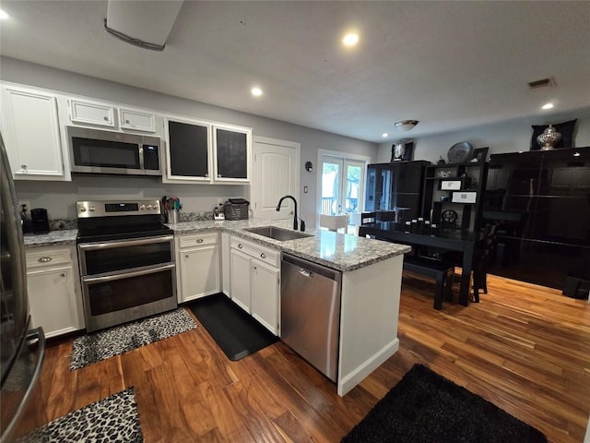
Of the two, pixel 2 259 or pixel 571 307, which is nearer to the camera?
pixel 2 259

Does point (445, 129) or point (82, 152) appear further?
point (445, 129)

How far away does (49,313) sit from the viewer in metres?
2.03

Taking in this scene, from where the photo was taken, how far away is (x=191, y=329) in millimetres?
2344

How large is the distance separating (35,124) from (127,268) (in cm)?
146

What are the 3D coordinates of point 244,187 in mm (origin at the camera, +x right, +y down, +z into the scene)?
(-773, -518, 3727)

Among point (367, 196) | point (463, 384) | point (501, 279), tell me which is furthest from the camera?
point (367, 196)

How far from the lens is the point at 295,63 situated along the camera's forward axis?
2.16m

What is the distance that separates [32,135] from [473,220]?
6.07m

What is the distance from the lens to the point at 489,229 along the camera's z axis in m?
3.13

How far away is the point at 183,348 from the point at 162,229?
3.90 ft

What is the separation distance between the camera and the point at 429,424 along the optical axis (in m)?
1.43

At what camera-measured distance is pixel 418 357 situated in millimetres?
2010

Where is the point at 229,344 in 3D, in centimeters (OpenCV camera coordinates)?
(-58, 108, 213)

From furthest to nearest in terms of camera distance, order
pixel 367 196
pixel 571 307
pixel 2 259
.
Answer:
pixel 367 196
pixel 571 307
pixel 2 259

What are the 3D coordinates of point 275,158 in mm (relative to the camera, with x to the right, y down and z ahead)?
(-332, -1057, 4055)

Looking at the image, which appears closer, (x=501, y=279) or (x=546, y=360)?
(x=546, y=360)

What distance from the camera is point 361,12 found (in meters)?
1.52

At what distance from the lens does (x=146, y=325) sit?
238 cm

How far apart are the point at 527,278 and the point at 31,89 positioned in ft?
20.7

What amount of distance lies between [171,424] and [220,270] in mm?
1620

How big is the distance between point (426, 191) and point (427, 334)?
340 cm

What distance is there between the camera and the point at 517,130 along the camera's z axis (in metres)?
3.96
